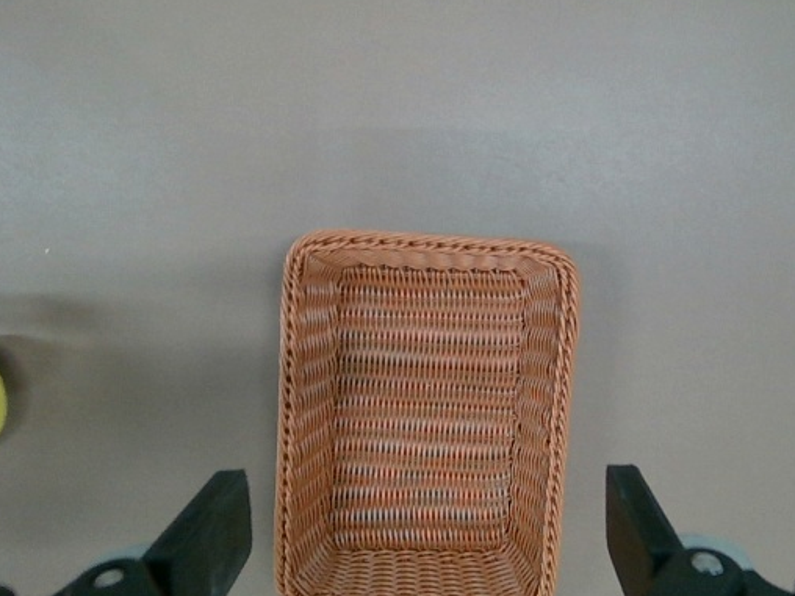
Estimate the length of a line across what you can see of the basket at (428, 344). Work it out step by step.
True size: about 24.2 cm
Opposite edges: (281, 423), (567, 434)
Apparent size = sqrt((567 - 281)^2 + (434 - 423)^2) = 286 px
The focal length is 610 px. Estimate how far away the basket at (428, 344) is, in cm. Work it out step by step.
Depth = focal length * true size / apparent size = 610 * 24.2 / 286 = 51.6 cm
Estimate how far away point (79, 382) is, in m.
0.56
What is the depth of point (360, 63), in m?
0.54
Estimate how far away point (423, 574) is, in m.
0.56
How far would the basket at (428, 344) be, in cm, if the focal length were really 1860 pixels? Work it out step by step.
Depth = focal length * true size / apparent size = 1860 * 24.2 / 286 = 157.4 cm
